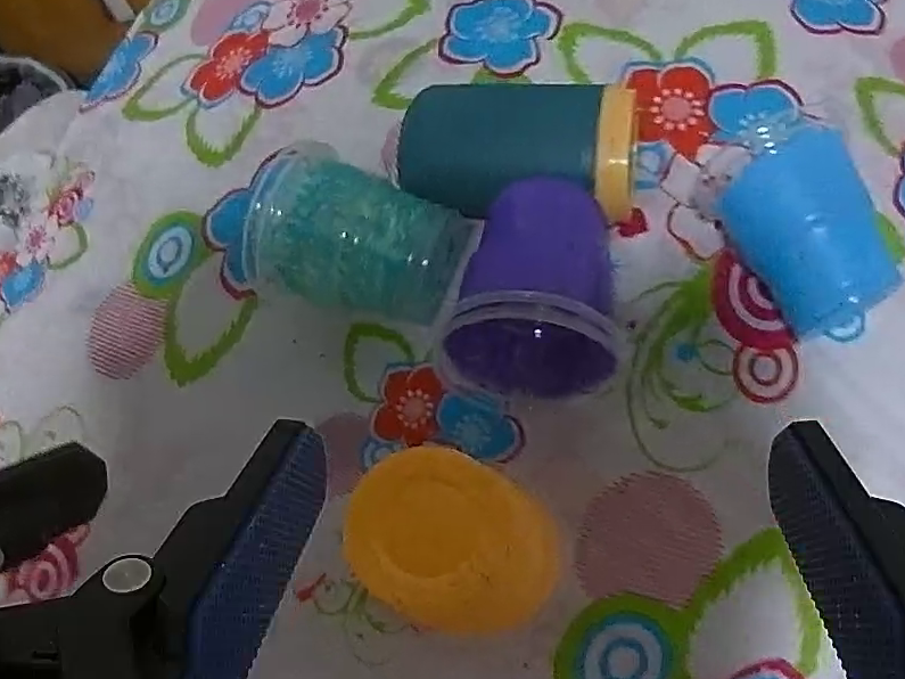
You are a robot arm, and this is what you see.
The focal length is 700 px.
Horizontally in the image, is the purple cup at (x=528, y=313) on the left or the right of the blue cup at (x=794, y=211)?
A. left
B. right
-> A
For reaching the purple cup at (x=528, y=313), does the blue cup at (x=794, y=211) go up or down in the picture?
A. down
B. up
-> A
